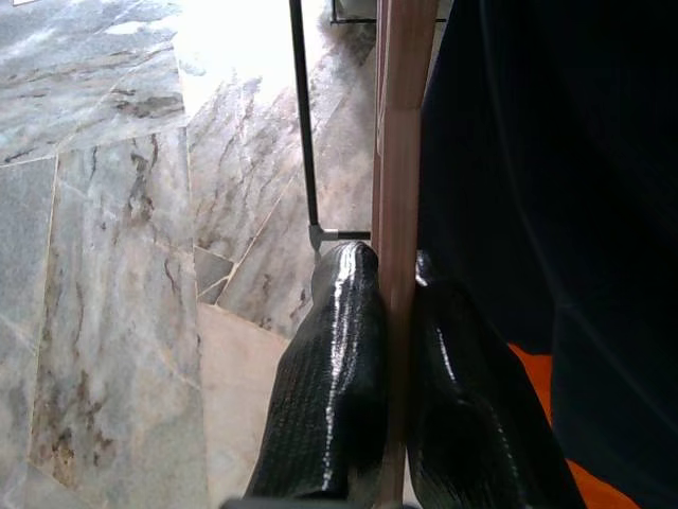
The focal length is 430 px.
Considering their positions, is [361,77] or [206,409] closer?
[206,409]

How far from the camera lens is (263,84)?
1.032m

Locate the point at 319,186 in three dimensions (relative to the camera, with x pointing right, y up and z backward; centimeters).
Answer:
(-4.1, 13.6, -90.8)

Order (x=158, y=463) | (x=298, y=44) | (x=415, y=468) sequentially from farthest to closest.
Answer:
(x=158, y=463), (x=298, y=44), (x=415, y=468)

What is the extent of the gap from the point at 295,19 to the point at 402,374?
23.61 inches

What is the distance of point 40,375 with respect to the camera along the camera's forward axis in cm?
77.8

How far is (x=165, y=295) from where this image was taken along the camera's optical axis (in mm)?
828

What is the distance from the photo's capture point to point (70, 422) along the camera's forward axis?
0.743m

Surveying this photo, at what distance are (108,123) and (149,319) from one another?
0.505 meters

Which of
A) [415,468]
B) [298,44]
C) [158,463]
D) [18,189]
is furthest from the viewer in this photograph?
[18,189]

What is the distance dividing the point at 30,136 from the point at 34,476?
734 millimetres

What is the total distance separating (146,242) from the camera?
0.875 metres

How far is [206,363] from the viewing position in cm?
77.1

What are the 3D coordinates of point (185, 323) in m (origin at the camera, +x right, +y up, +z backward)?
(-0.285, -0.136, -0.802)

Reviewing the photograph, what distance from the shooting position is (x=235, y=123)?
988 mm

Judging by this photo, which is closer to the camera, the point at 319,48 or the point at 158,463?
the point at 158,463

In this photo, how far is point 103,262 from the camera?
0.863m

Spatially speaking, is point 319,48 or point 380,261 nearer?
point 380,261

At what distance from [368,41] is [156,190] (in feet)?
2.053

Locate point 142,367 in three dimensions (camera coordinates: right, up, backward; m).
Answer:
(-0.353, -0.210, -0.774)

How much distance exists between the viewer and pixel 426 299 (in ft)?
0.231

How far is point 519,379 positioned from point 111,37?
1.360 meters

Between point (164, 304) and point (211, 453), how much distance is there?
283 mm
